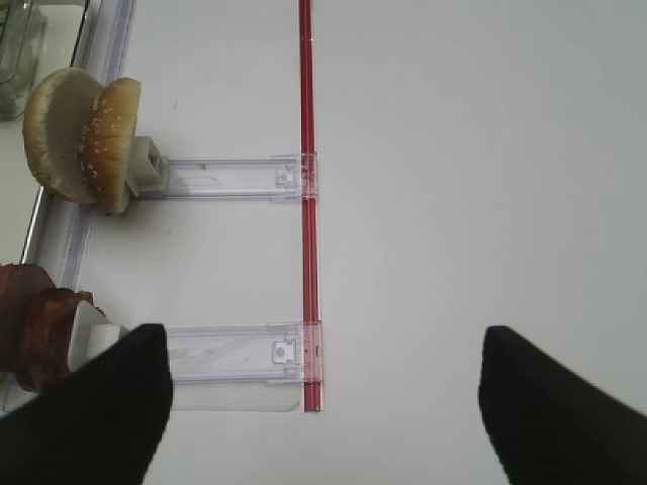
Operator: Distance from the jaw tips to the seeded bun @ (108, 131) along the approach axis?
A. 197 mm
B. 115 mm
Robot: A
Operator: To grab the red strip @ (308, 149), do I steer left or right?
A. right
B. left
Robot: B
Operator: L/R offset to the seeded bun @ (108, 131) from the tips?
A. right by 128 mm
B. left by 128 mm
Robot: B
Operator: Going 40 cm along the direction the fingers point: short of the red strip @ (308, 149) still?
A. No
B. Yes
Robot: A
